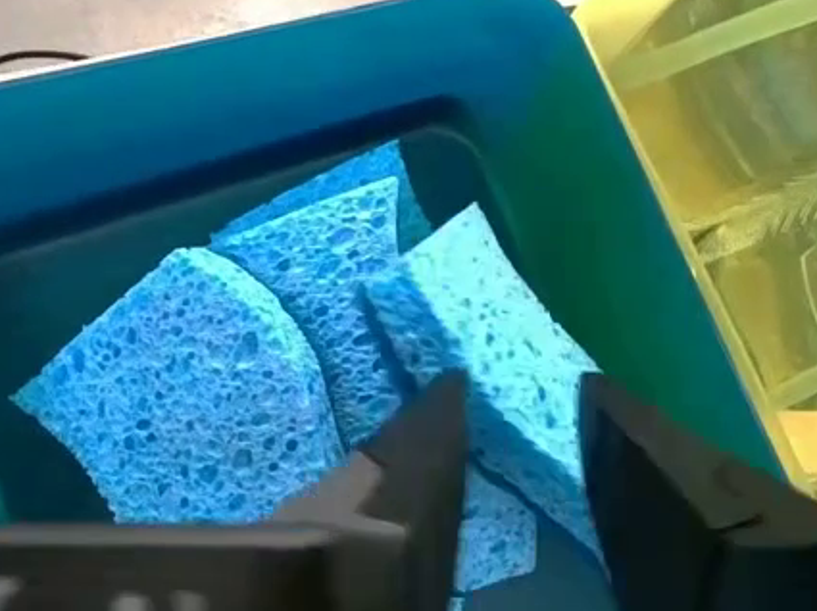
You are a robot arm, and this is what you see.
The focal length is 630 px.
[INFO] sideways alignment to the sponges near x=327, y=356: 46mm to the left.
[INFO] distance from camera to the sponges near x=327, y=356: 147mm.
